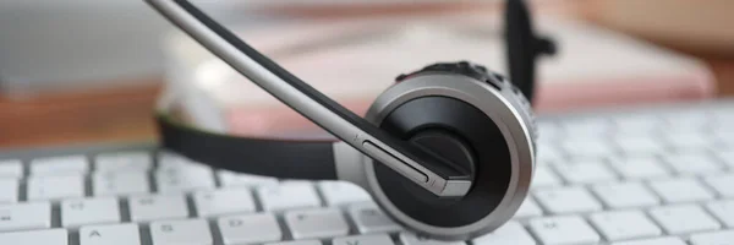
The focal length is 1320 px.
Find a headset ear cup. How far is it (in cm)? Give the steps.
Pixel: (461, 140)
Opposite edges: (444, 66), (467, 238)
Span in the image = √((467 − 444)² + (238 − 66)²) = 174 px
Physical span ≈ 4.4 cm
Distance from the camera = focal length × physical span ÷ span in the image = 1320 × 4.4 ÷ 174 = 33.4 cm
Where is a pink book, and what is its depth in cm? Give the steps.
Pixel: (414, 48)
Opposite edges: (168, 77), (700, 63)
Span in the image = √((700 − 168)² + (77 − 63)²) = 532 px
Physical span ≈ 20.1 cm
Distance from the camera = focal length × physical span ÷ span in the image = 1320 × 20.1 ÷ 532 = 49.9 cm
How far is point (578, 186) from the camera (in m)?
0.395
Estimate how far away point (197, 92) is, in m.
0.460
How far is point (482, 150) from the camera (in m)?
0.337
